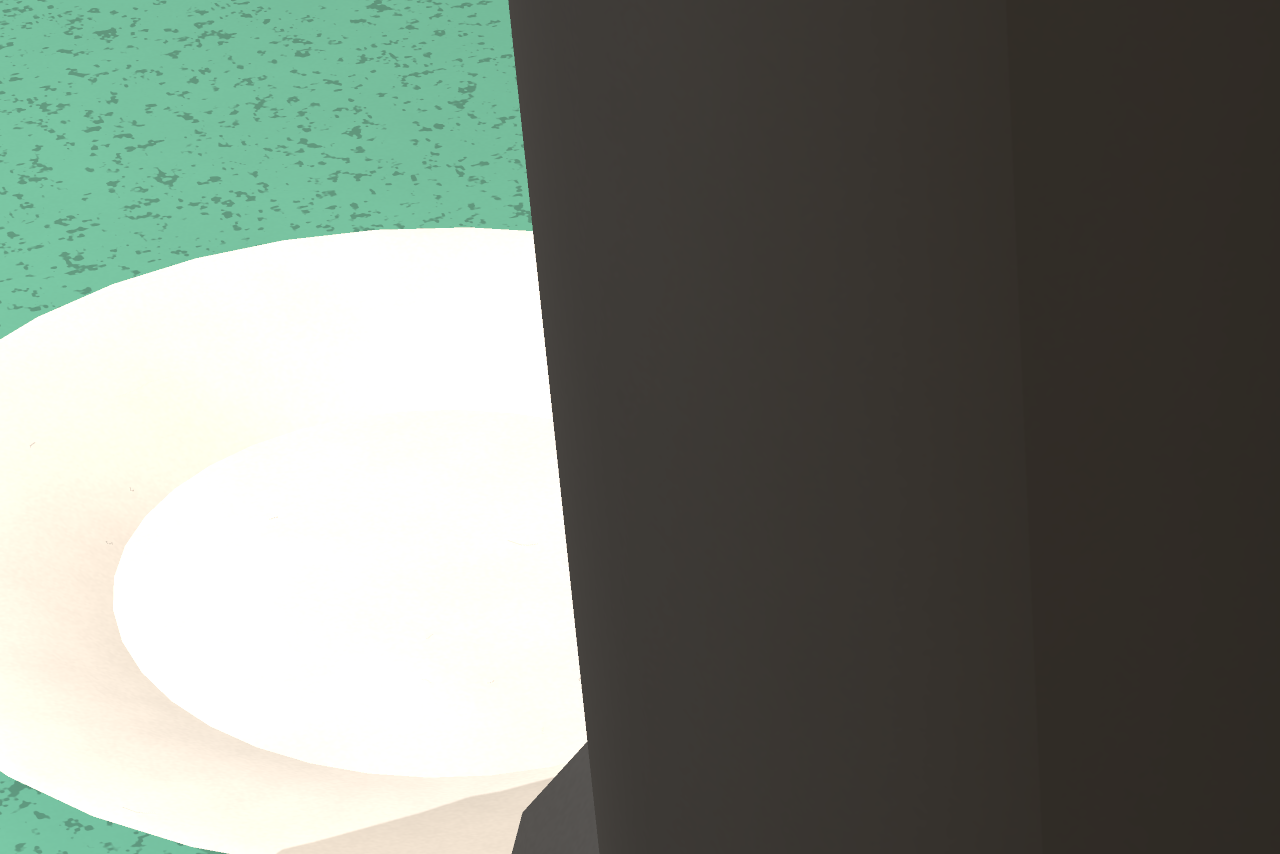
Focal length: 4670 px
Query: Is it more than 20 cm from the camera to the point at (1161, 180)? Answer yes or no.
Result: Yes.
Query: Tell me if the point at (731, 126) is farther away than the point at (409, 646). Answer yes or no.
Result: No.
Query: Along the viewing direction, how far away is the point at (77, 705)?
Result: 65.4 cm.
Query: What's the distance from my viewpoint to the point at (1036, 798)?
Result: 34.6 cm.
